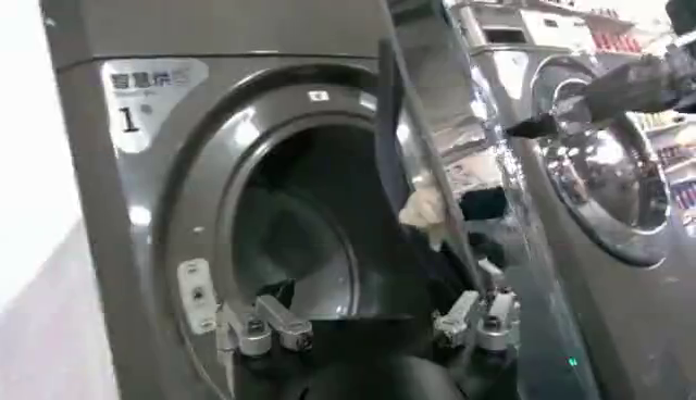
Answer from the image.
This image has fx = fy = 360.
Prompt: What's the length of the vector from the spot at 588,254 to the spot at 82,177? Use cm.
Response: 90.1 cm

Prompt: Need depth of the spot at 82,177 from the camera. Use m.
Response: 0.404 m

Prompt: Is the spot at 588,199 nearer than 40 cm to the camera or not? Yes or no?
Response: no

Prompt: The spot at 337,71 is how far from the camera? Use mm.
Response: 588 mm

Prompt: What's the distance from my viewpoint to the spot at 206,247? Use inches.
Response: 17.4 in

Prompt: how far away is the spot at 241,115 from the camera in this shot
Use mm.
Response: 502 mm

